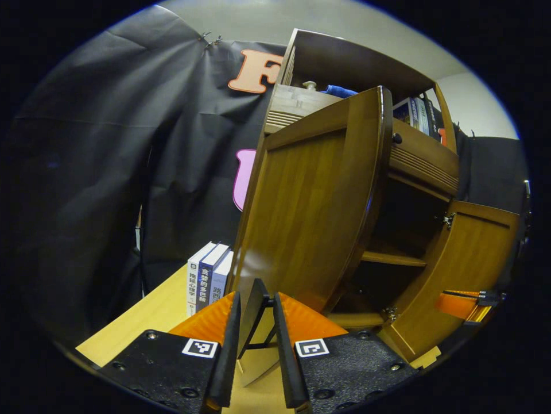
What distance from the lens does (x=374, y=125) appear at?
10.1 cm

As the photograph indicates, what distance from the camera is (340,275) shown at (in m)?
0.116

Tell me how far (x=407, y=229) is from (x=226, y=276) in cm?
60.1

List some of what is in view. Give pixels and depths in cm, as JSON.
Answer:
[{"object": "light wooden table", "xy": [149, 316], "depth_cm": 34.4}]

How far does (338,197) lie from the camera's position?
5.24 inches

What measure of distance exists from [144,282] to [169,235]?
0.967 feet

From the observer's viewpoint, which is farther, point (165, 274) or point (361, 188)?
point (165, 274)

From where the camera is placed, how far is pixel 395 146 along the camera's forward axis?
0.322 m

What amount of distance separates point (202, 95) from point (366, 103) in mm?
761

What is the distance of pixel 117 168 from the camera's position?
36.0 cm

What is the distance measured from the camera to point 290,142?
0.237 m

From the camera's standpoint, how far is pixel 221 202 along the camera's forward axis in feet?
2.369

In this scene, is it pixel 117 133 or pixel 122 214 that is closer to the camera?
pixel 117 133

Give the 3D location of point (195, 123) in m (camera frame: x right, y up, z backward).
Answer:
(-0.306, 0.375, -0.605)

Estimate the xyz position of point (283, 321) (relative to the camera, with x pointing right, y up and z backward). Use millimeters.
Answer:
(7, -78, -92)

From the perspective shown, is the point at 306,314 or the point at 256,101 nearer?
the point at 306,314

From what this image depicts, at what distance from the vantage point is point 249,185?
0.358 m

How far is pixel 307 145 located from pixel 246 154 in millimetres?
529
